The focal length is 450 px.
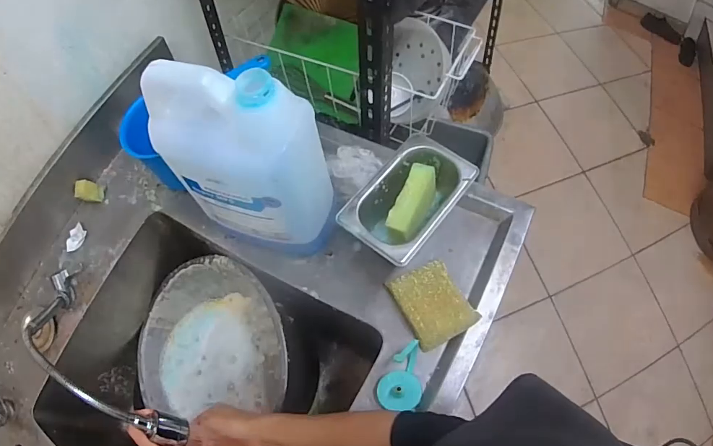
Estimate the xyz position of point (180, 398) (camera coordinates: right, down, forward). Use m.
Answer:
(-0.347, 0.352, 0.784)

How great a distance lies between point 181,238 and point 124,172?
0.552 feet

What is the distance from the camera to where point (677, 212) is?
146.5 cm

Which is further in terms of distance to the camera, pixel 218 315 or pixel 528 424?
pixel 218 315

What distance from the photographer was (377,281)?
0.62 m

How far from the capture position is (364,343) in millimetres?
884

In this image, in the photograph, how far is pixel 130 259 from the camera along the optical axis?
709 millimetres

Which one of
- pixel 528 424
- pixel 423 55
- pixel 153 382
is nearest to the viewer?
pixel 528 424

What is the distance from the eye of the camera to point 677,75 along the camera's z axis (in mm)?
1753

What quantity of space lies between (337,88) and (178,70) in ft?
1.78

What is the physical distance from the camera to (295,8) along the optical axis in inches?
37.60

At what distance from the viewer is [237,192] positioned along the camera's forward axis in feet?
1.61

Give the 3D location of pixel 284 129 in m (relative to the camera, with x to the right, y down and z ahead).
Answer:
(-0.071, -0.091, 0.426)

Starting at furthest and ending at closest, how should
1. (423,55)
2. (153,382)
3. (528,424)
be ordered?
(423,55) → (153,382) → (528,424)

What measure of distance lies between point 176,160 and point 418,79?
60.1 cm

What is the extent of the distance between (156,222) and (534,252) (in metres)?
1.22

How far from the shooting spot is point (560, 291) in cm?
140.6

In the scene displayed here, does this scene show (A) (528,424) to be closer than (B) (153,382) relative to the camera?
Yes

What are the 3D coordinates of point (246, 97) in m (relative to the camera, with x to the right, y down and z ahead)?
(-0.107, -0.119, 0.407)

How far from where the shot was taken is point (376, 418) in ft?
1.66

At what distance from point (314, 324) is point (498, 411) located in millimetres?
592

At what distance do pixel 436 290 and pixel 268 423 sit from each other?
28.2 cm
